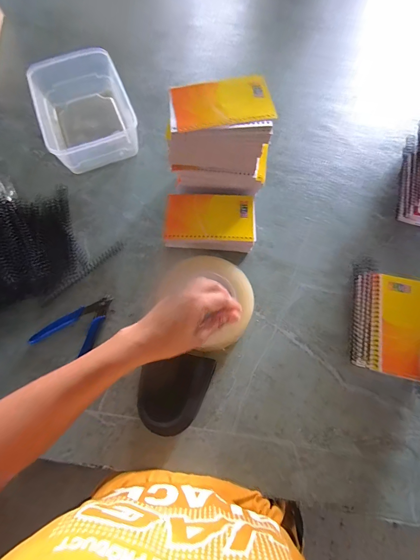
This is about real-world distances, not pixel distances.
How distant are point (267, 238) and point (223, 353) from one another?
20.3cm

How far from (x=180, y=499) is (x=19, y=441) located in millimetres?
161

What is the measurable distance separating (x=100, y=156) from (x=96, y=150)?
14mm

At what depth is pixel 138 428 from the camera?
41.6 centimetres

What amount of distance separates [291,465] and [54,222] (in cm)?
51.0

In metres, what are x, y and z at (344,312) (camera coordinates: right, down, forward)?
(0.205, 0.050, 0.458)

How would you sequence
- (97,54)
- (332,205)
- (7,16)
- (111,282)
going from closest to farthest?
(111,282)
(332,205)
(97,54)
(7,16)

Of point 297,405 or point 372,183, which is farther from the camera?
point 372,183

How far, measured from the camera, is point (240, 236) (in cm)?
44.6

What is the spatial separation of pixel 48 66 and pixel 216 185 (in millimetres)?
418

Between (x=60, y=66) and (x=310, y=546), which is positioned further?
(x=310, y=546)

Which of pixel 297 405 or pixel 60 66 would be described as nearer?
pixel 297 405

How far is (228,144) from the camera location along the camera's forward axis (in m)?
0.41

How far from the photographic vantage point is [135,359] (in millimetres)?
297

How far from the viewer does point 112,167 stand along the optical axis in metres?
0.57

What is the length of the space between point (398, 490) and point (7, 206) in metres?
0.70

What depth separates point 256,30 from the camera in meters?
1.13

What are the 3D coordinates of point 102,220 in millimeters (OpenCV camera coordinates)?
(-186, -102, 520)

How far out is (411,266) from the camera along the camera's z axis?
1.571 feet

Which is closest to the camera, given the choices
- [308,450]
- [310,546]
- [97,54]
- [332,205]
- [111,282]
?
[308,450]

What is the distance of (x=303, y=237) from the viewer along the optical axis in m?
0.51

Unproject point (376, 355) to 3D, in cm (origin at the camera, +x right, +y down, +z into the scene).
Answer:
(20.7, 9.4, 37.3)

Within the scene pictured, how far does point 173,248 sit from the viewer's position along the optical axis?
1.655 ft
